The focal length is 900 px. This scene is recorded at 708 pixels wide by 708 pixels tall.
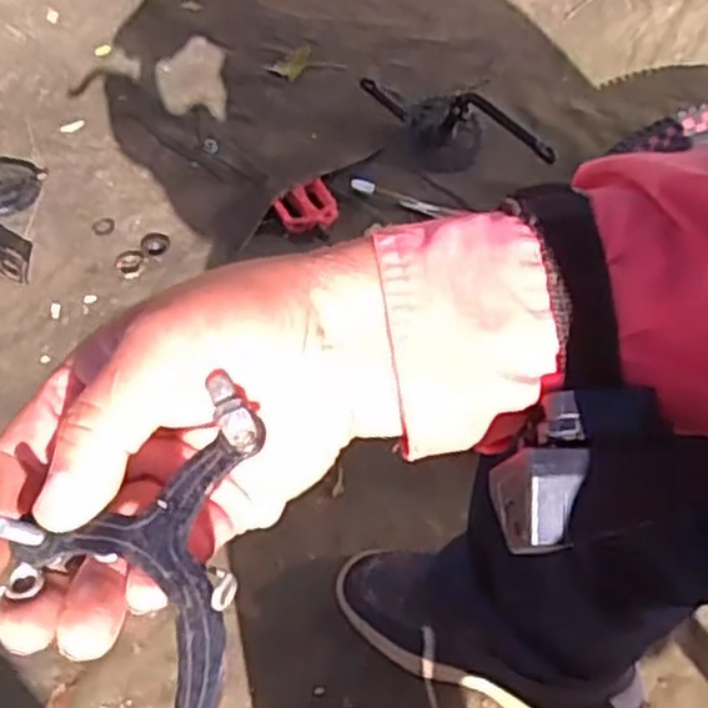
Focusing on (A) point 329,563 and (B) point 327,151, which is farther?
(B) point 327,151

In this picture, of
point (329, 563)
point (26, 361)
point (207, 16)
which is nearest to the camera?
point (329, 563)

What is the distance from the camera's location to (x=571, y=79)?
127.3cm

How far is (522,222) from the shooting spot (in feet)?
0.991

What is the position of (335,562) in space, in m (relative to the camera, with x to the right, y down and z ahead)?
(-0.017, 0.186, 0.797)

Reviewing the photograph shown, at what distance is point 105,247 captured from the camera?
42.09 inches

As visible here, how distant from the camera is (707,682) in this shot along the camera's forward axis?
2.542 ft

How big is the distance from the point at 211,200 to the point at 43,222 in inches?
8.61

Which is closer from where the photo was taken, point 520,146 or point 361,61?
point 520,146

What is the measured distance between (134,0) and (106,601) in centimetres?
139.6

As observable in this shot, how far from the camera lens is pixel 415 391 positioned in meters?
0.292

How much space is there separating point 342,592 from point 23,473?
552 millimetres

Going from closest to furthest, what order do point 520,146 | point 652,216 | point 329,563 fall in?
point 652,216 < point 329,563 < point 520,146

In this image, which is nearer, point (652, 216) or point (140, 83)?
point (652, 216)

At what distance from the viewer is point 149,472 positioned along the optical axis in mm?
288

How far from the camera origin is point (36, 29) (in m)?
1.401

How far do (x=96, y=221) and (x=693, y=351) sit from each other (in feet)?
3.113

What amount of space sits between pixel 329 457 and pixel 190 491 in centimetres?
6.1

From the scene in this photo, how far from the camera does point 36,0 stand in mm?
1447

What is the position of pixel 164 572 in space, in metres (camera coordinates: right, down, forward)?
(-0.053, 0.061, 0.246)

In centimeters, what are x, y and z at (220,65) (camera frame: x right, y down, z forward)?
(-20.3, -43.5, 135.3)

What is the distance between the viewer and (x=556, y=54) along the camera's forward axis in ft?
4.279

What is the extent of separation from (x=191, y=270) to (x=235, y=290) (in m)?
0.803
